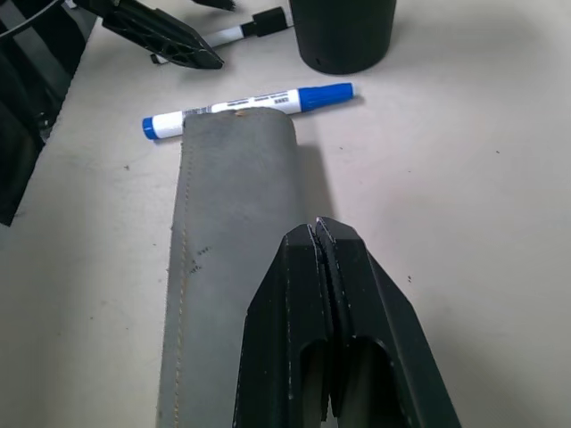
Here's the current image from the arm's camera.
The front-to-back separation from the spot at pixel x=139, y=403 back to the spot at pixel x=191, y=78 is 10.6cm.
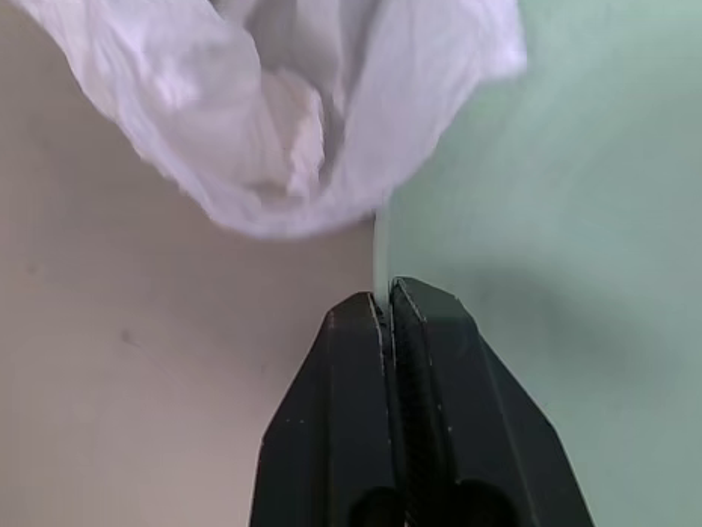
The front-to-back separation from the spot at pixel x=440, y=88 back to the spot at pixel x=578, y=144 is 2.9cm.
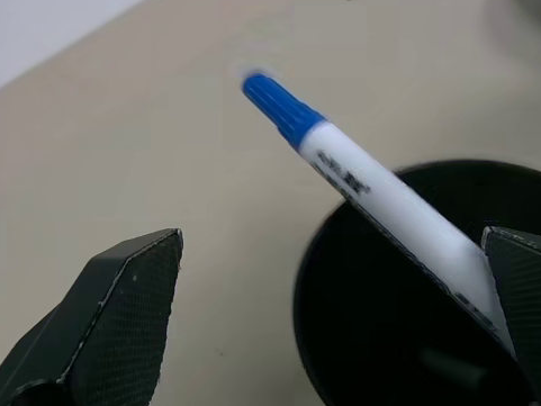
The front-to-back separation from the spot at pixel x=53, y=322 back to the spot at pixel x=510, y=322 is 2.4cm.
